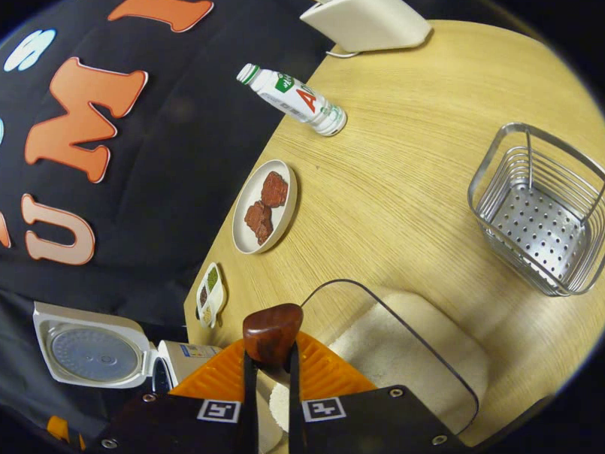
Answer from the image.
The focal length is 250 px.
camera-to-small divided dish near (210, 294) distance:
561 mm
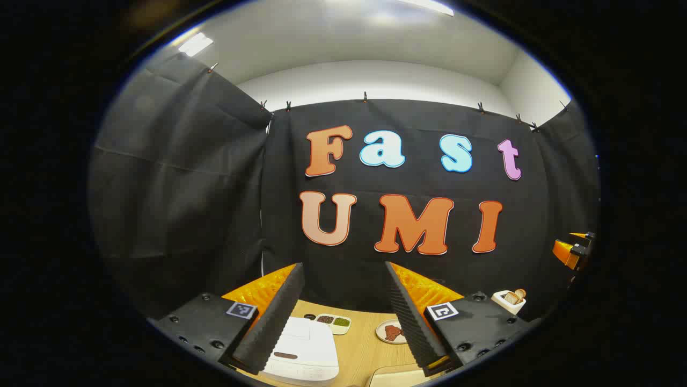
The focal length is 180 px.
camera-to-small two-part tray near (334, 322) distance:
577 mm
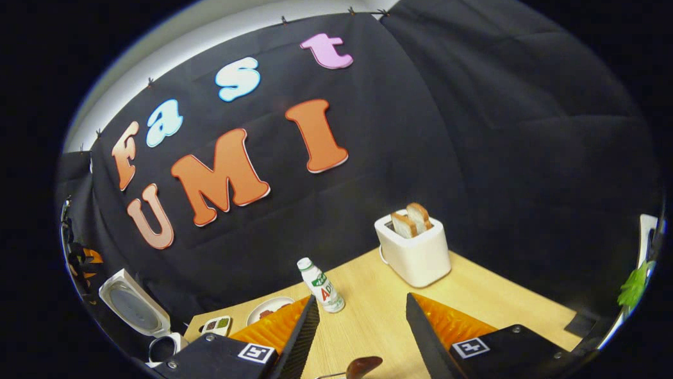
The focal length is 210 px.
camera-to-spot at pixel (336, 99) distance:
737 mm
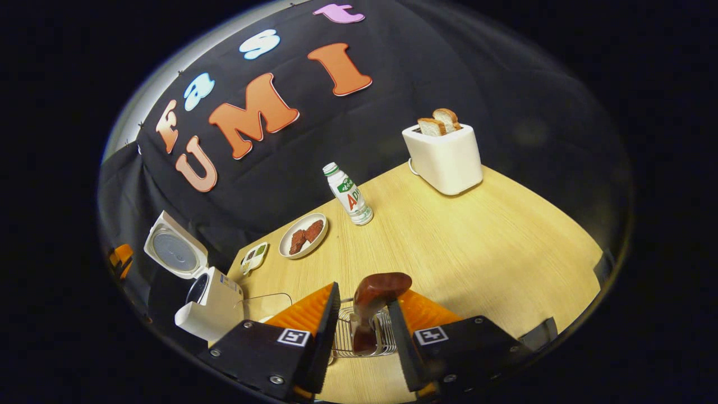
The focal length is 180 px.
camera-to-wooden spoon near (374, 297) distance:
108 mm
